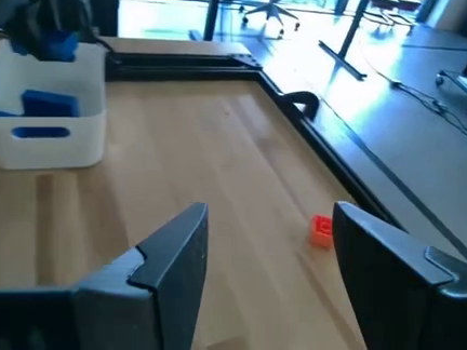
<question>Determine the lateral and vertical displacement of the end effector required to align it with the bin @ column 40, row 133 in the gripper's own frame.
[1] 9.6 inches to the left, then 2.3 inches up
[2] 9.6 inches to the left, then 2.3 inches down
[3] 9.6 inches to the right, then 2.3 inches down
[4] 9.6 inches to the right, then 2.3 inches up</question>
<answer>2</answer>
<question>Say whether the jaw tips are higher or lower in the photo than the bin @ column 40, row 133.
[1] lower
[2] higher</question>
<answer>1</answer>
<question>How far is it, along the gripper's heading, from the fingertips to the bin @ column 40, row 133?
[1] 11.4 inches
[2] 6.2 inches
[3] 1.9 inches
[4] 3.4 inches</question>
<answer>1</answer>
